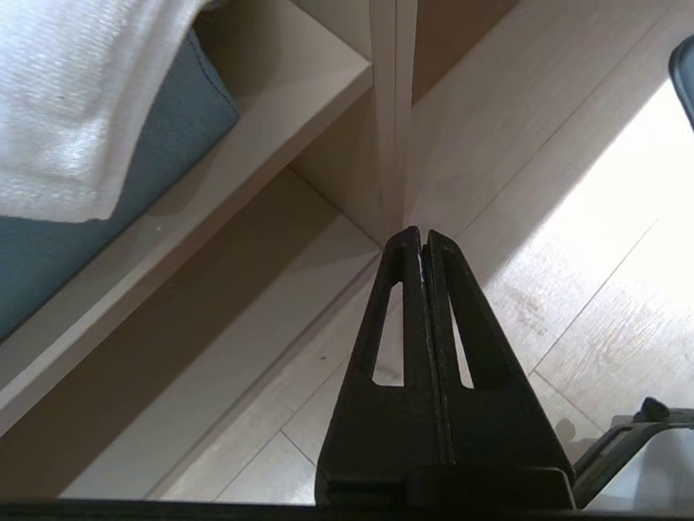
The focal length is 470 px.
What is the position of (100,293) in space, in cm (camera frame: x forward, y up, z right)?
(24.6, -1.7, -12.5)

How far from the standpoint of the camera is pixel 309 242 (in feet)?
2.00

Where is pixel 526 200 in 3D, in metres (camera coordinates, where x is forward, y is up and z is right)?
(0.684, 0.091, 0.270)

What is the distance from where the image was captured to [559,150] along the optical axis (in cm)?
70.0

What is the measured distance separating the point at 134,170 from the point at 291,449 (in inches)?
19.48

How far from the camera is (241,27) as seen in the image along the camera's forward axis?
279 millimetres

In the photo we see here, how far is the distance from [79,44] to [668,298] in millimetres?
729

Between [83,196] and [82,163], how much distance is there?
14mm

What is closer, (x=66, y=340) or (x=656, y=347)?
(x=66, y=340)

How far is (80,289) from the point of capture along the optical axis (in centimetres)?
24.7

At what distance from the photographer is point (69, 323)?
24.4 centimetres

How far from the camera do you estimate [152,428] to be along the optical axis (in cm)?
57.9

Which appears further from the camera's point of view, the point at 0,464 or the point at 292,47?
the point at 0,464

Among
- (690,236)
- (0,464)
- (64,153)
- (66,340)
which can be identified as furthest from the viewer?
(690,236)

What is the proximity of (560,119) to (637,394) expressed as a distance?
0.42 metres

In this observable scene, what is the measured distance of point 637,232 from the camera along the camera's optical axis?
0.66m

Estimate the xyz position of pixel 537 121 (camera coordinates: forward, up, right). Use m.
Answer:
(0.715, 0.219, 0.299)

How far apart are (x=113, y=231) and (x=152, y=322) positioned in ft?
1.28

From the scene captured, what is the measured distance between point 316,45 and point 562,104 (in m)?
0.58

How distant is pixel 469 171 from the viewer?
27.67 inches

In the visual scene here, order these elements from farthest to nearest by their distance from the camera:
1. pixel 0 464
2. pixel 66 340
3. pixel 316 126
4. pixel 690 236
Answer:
pixel 690 236
pixel 0 464
pixel 316 126
pixel 66 340

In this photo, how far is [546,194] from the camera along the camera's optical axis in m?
0.68

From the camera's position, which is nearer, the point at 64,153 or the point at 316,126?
the point at 64,153
